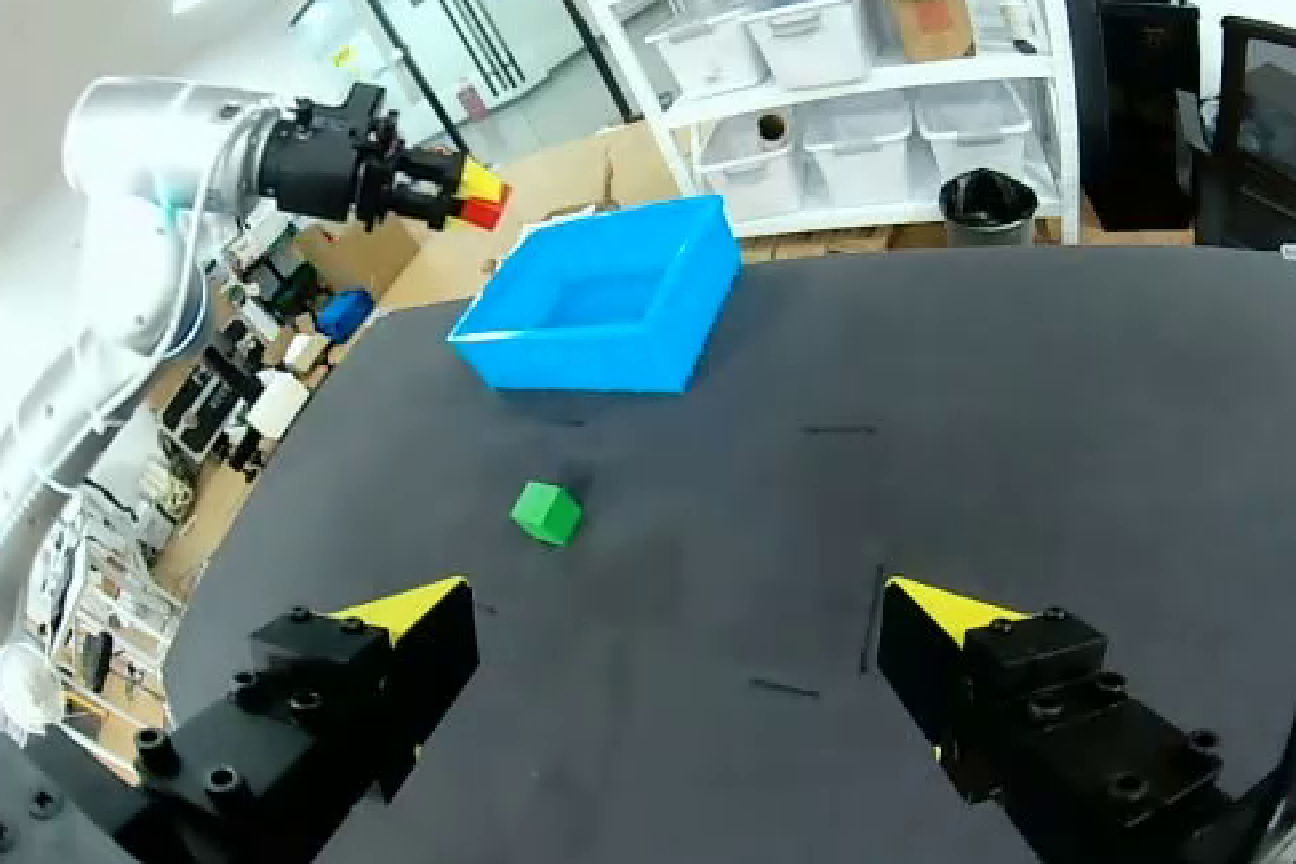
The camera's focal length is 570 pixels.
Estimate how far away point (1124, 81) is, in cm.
96.7
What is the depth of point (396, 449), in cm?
51.9
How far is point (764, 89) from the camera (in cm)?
130.7
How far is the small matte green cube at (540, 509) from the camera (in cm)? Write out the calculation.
Physical span ~ 4.3 cm
Opposite edges: (520, 499), (578, 527)
Apparent span = sqrt((578 - 520)**2 + (527 - 499)**2) = 64 px
Distance from the camera = focal length * physical span / apparent span = 570 * 4.3 / 64 = 38.3 cm
